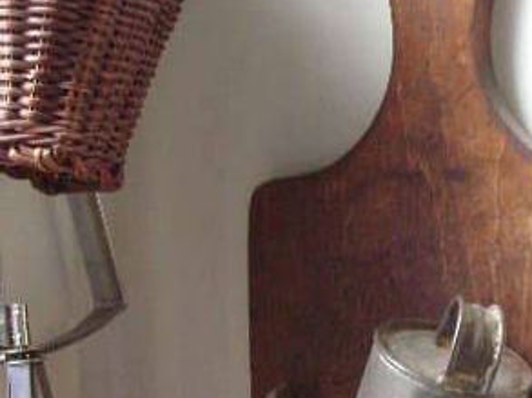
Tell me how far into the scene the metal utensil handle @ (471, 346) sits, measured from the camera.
0.815 m.
